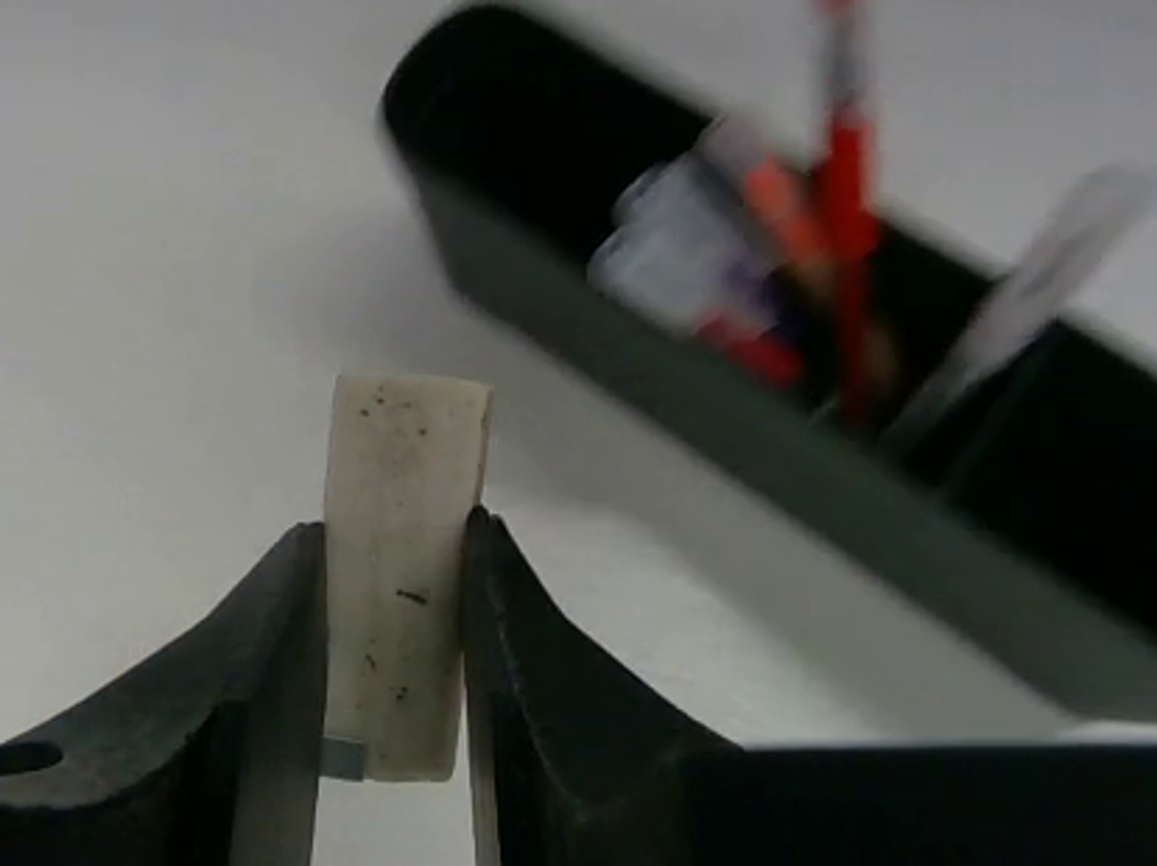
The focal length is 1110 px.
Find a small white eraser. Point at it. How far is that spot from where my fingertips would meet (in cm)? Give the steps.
Where the fingertips would meet: pixel (397, 548), depth ≈ 14.9 cm
Small white eraser: pixel (406, 579), depth ≈ 14.7 cm
Forward = object depth − fingertip depth = 14.7 − 14.9 = -0.2 cm
Right of the fingertips ≈ 0.1 cm
Down from the fingertips ≈ 0.4 cm
Total distance = √(forward² + right² + down²) = √((-0.2)² + 0.1² + 0.4²) = 0.5 cm
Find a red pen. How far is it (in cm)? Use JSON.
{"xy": [842, 118], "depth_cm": 22.2}
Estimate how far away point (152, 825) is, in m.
0.061
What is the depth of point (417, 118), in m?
0.280
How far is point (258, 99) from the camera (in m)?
0.388
